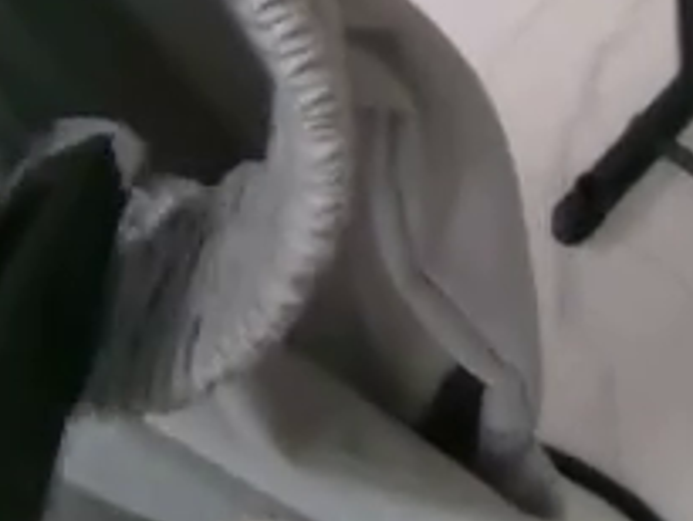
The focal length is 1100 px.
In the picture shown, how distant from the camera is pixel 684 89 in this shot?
1.042 meters

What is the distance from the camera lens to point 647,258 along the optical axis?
103.1 cm

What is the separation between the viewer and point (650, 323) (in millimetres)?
1008

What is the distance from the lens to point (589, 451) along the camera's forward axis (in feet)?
3.225

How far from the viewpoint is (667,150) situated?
3.469 ft

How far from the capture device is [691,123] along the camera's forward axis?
3.502 ft
